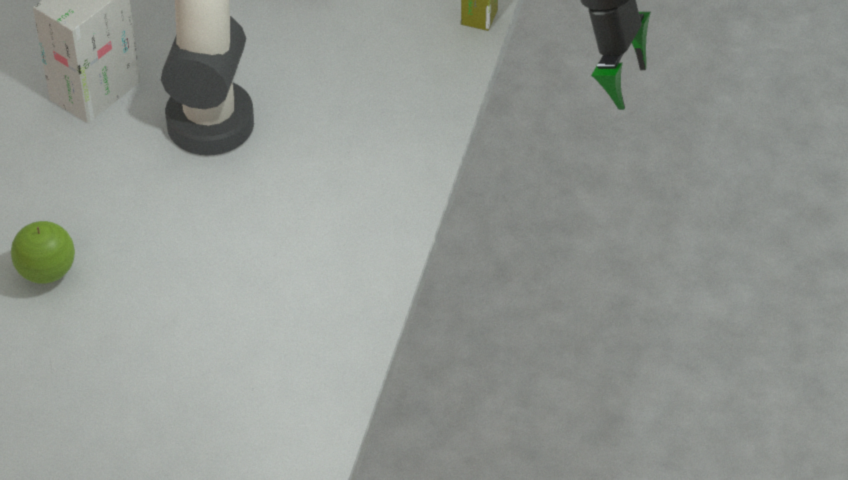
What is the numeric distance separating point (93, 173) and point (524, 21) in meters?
1.537

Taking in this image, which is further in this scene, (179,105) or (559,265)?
(559,265)

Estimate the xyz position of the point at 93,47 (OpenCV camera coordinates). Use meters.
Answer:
(-0.418, -0.244, 2.678)

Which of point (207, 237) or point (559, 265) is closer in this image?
point (207, 237)

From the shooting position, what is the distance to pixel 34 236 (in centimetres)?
252.9

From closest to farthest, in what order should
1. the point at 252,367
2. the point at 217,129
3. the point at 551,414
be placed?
the point at 252,367 < the point at 217,129 < the point at 551,414

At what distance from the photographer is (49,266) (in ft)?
8.292

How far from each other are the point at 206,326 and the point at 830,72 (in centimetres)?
181.8

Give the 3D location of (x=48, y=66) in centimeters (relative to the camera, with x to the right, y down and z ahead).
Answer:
(-48.3, -22.3, 272.3)

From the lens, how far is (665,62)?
3989 mm

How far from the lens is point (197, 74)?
8.572 ft

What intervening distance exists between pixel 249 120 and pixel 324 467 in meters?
0.530

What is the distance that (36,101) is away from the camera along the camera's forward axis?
109.31 inches

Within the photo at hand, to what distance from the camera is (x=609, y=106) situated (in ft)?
12.835

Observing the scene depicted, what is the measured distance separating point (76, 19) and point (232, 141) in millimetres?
249

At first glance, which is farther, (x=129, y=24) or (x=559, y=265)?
(x=559, y=265)

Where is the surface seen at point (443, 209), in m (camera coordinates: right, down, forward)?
(0.024, -0.038, 2.654)

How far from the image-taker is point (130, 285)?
2.571 metres

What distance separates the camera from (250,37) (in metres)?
2.858

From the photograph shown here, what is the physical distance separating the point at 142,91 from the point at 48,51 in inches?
5.84

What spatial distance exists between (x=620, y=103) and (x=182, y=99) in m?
0.555

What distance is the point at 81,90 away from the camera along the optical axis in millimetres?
2704

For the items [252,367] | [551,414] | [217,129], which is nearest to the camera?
[252,367]
